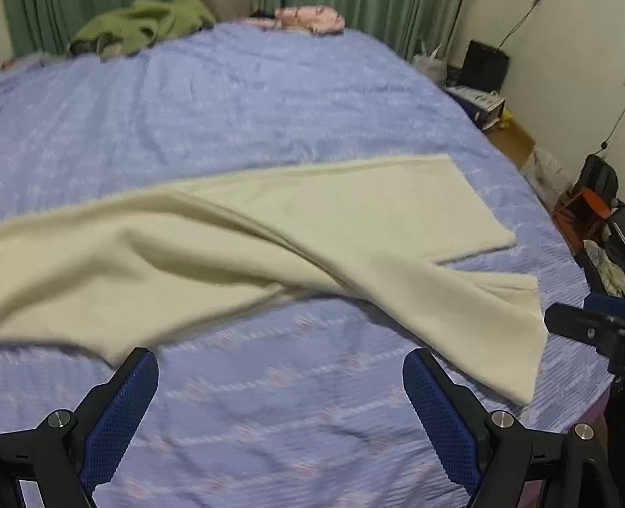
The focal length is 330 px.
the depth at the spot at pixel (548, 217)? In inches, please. About 25.0 inches.
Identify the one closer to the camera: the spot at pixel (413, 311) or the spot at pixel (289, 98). The spot at pixel (413, 311).
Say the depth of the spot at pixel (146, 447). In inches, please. About 10.2 inches.
